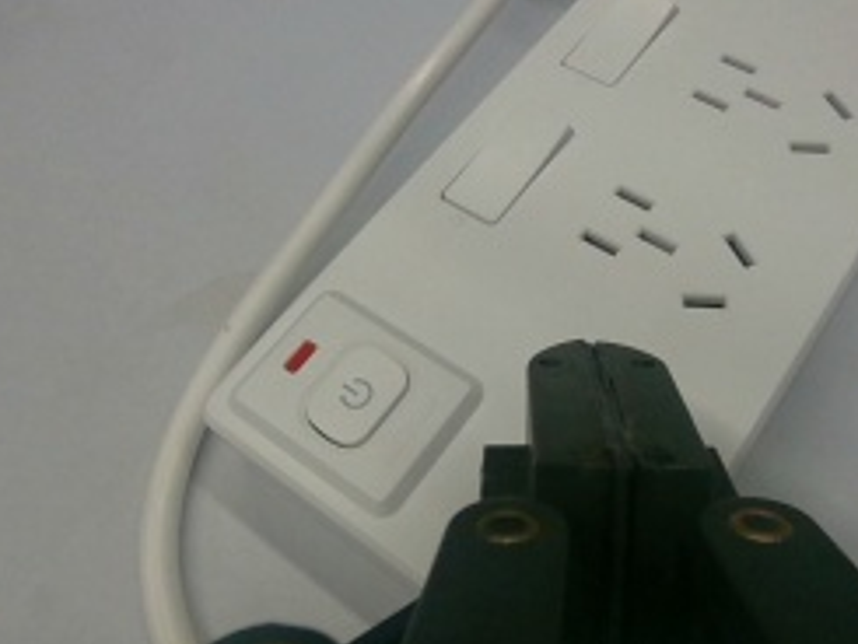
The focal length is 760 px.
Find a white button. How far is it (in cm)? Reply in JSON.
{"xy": [355, 400], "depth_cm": 13.3}
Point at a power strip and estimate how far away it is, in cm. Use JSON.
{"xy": [761, 152], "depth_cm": 15.5}
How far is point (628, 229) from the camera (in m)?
0.148
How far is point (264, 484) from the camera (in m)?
0.155
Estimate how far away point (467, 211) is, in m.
0.152
